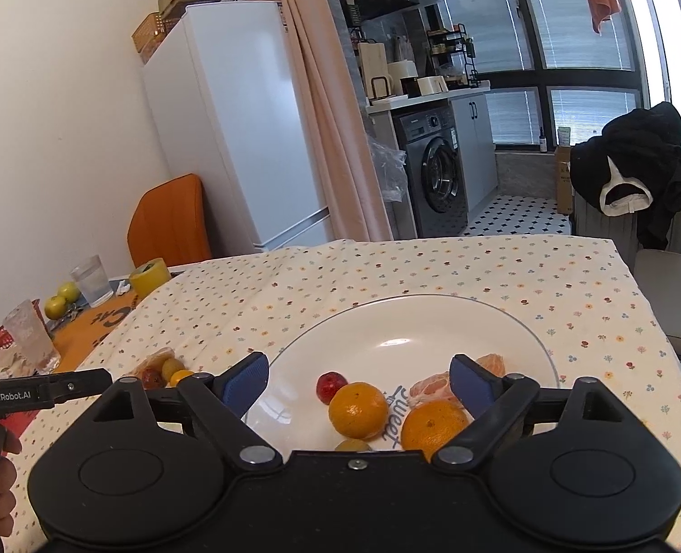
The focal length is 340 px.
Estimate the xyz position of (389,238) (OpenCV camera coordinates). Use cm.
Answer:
(20.8, -16.4, 142.2)

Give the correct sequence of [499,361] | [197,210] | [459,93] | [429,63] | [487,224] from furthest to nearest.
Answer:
1. [429,63]
2. [487,224]
3. [459,93]
4. [197,210]
5. [499,361]

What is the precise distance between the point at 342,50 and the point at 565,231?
1626 mm

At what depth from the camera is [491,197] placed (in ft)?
7.808

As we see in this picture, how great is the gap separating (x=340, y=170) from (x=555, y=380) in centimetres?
115.8

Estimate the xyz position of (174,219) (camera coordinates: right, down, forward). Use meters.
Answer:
(-0.625, -0.211, 1.146)

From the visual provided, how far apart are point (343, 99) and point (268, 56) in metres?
0.330

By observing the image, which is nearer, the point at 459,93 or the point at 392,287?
the point at 392,287

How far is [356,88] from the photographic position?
46.86 inches

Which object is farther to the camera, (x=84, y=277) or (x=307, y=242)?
(x=307, y=242)

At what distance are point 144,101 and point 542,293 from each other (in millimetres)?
1548

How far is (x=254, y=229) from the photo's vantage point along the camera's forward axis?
1.065 metres

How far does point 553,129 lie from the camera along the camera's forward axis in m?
1.985

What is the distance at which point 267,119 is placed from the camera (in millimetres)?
1021

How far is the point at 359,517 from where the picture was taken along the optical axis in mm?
41

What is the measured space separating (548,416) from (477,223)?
226.5 cm

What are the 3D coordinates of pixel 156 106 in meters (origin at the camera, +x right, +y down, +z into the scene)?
(-0.767, -0.693, 1.109)

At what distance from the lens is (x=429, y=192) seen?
67.36 inches

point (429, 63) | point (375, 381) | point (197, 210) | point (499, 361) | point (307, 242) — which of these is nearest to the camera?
point (499, 361)

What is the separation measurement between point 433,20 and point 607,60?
142.2 cm

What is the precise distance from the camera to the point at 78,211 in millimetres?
1031

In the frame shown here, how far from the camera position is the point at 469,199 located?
210.4 cm

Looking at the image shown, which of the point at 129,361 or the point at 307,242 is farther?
the point at 307,242
